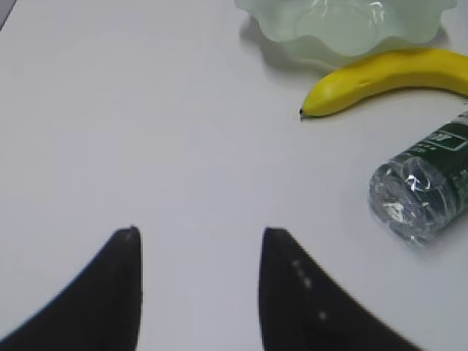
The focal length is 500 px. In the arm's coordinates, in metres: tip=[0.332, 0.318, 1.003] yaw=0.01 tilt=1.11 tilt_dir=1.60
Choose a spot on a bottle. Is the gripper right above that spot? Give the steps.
Bottle: pixel (449, 187)
Where the gripper would land: below the image
Error right in the image ≈ 0.166 m
Error up in the image ≈ 0.146 m
Image right, in the arm's axes = (cos(yaw), sin(yaw)) = (cos(0.01), sin(0.01)) = (1.000, 0.010)
Image up, in the arm's axes = (-sin(yaw), cos(yaw)) = (-0.010, 1.000)
Move = error right * image right + error up * image up = 0.166 * (1.000, 0.010) + 0.146 * (-0.010, 1.000) = (0.165, 0.148) m
Target = tip + move = (0.332, 0.318) + (0.165, 0.148) = (0.497, 0.466) m
Length of the move = sqrt(0.165^2 + 0.148^2) = 0.222 m
Lined up (within 0.02 m)? 0.222 >= 0.02, so no
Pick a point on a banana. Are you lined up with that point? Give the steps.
Banana: pixel (402, 78)
Where the gripper would land: below the image
Error right in the image ≈ 0.187 m
Error up in the image ≈ 0.297 m
Image right, in the arm's axes = (cos(yaw), sin(yaw)) = (cos(0.01), sin(0.01)) = (1.000, 0.010)
Image up, in the arm's axes = (-sin(yaw), cos(yaw)) = (-0.010, 1.000)
Move = error right * image right + error up * image up = 0.187 * (1.000, 0.010) + 0.297 * (-0.010, 1.000) = (0.184, 0.299) m
Target = tip + move = (0.332, 0.318) + (0.184, 0.299) = (0.516, 0.617) m
Length of the move = sqrt(0.184^2 + 0.299^2) = 0.351 m
Lined up (within 0.02 m)? 0.351 >= 0.02, so no
